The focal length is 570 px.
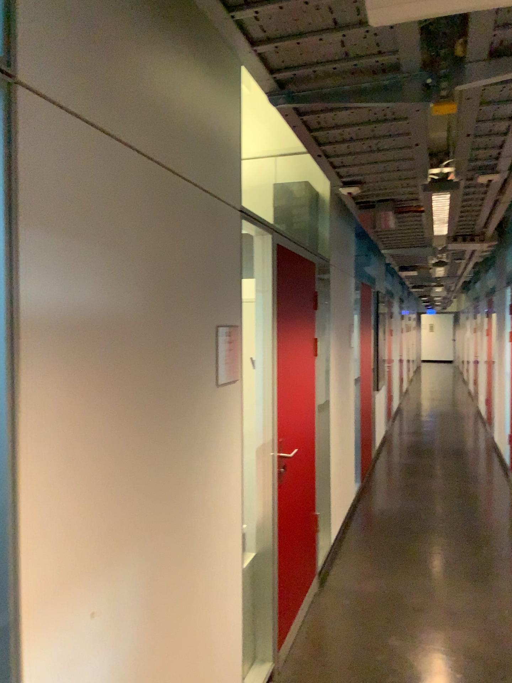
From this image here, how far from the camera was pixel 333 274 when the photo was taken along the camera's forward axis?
4555 millimetres

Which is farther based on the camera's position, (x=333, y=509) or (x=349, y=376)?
(x=349, y=376)

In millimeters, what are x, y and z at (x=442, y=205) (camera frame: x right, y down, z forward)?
(970, -664, 2934)

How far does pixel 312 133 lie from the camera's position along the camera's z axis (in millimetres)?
1724

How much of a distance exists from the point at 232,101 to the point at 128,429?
1399 mm

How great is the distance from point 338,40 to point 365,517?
174 inches

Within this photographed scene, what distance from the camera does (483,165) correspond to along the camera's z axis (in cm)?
213

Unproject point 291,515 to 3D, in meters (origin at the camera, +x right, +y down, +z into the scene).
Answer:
(0.20, 1.03, 3.22)

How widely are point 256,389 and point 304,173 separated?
228 centimetres

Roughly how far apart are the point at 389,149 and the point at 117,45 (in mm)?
995

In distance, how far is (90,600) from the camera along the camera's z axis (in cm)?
128

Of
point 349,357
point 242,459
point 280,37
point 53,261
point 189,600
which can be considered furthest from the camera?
point 349,357

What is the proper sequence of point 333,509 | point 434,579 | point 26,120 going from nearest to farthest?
point 26,120, point 434,579, point 333,509

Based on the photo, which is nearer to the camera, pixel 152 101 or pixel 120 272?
pixel 120 272

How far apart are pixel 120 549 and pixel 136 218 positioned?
2.75 ft

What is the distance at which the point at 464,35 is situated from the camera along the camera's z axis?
1.33 m

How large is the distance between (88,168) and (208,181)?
0.76 metres

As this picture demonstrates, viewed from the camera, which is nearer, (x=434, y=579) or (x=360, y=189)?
(x=360, y=189)

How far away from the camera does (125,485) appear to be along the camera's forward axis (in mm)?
1427

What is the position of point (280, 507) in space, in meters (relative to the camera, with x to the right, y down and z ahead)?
(0.14, 0.94, 3.08)

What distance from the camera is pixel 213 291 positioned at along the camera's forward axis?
2045 mm

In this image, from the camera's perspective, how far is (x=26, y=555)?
1074mm

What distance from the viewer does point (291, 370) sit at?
10.4 feet
